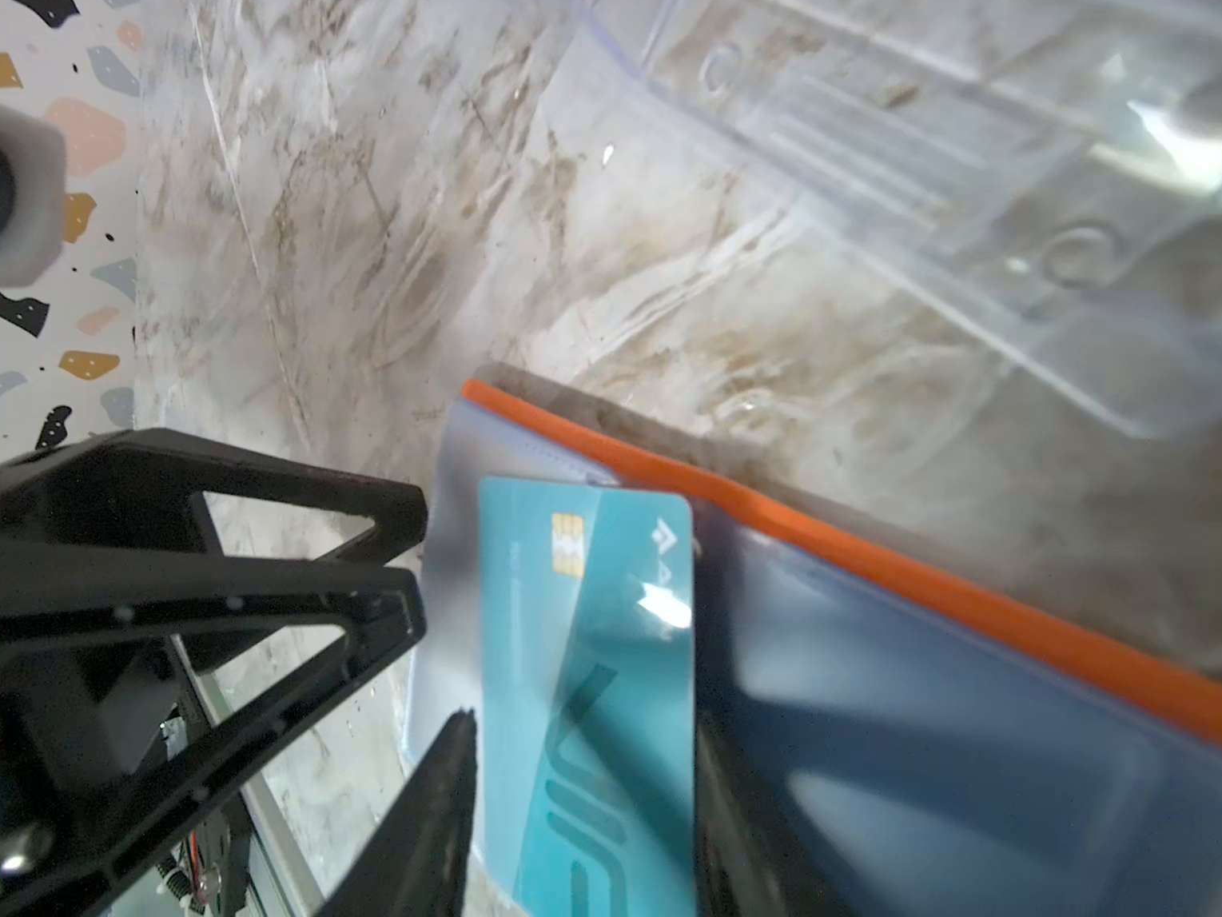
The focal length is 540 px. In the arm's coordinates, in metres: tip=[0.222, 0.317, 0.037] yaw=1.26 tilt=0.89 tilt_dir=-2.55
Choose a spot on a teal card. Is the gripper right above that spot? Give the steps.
Teal card: pixel (587, 552)
Spot straight below the gripper: (595, 732)
Offset right in the picture ≈ 0.000 m
Offset up in the picture ≈ 0.030 m
Picture right, in the arm's axes = (cos(yaw), sin(yaw)) = (cos(1.26), sin(1.26)) = (0.306, 0.952)
Picture up, in the arm's axes = (-sin(yaw), cos(yaw)) = (-0.952, 0.306)
Move = offset right × picture right + offset up × picture up = 0.000 × (0.306, 0.952) + 0.030 × (-0.952, 0.306) = (-0.029, 0.009) m
Goal = tip + move = (0.222, 0.317) + (-0.029, 0.009) = (0.193, 0.326) m
Length of the move = √((-0.029)² + 0.009²) = 0.030 m
Lined up (within 0.02 m)? 0.030 ≥ 0.02, so no
